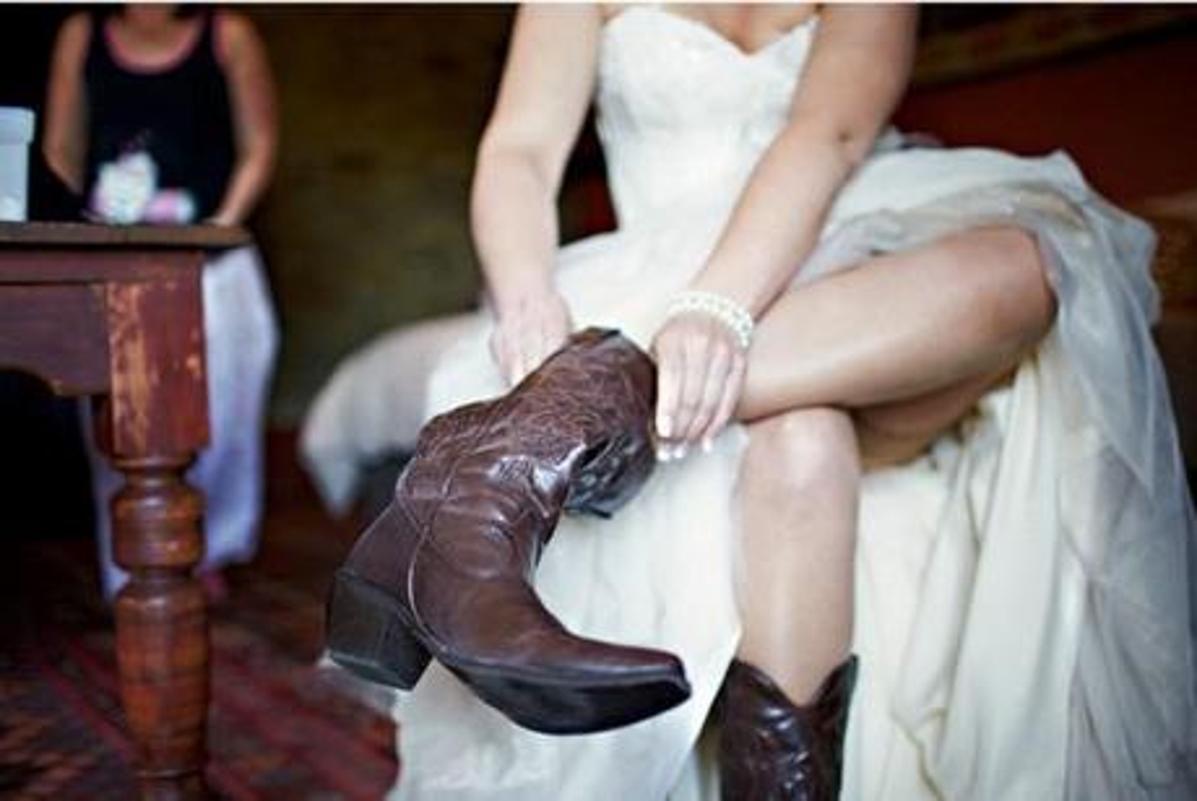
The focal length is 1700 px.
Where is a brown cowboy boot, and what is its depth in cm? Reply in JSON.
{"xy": [500, 544], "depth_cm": 128.6}
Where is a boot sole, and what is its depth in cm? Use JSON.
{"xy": [500, 687], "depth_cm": 121.9}
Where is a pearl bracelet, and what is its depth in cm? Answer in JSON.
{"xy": [714, 310], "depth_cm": 146.9}
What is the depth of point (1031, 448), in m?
1.61
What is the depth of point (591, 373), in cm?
138.9
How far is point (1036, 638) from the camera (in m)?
1.56
